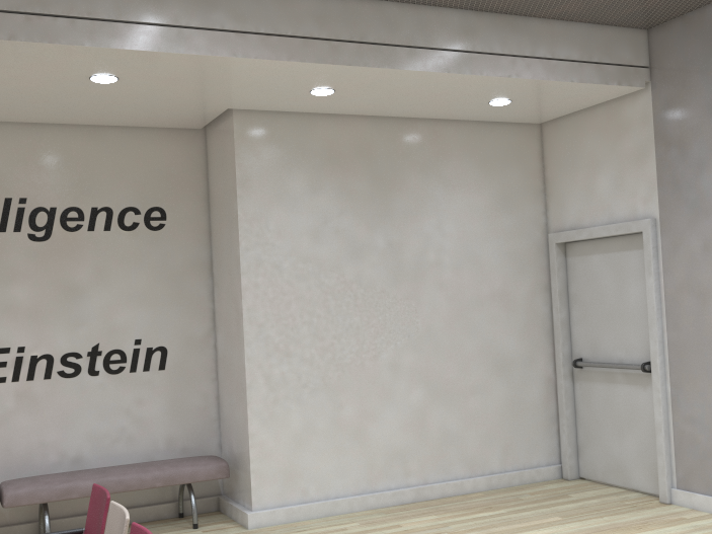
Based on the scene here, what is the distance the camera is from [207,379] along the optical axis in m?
8.25

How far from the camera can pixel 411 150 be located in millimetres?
8337

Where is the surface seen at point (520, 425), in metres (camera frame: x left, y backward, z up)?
(-1.59, -8.66, -1.53)

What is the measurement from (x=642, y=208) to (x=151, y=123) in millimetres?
4350

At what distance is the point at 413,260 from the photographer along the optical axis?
27.1ft

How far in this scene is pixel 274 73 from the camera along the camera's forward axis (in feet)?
21.3

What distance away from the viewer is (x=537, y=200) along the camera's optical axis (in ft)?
29.2

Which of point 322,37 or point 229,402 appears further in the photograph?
point 229,402

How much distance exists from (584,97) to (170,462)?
4.76m

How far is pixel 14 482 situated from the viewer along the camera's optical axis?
715cm

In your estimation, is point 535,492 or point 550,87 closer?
point 550,87

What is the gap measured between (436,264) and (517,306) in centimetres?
98

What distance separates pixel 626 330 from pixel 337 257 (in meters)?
2.67

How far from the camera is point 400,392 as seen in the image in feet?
26.7

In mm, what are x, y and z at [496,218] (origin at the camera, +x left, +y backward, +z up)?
(-1363, -8686, 470)

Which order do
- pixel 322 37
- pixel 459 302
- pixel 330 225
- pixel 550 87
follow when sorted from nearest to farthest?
pixel 322 37
pixel 550 87
pixel 330 225
pixel 459 302

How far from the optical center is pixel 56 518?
25.1ft

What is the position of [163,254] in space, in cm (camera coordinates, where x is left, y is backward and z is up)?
(174, -816, 11)

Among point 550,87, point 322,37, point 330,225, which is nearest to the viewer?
point 322,37

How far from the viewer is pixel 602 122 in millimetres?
8159

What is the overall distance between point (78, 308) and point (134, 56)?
2761mm

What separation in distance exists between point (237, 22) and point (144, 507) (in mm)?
4308

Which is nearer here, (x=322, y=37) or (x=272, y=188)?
(x=322, y=37)
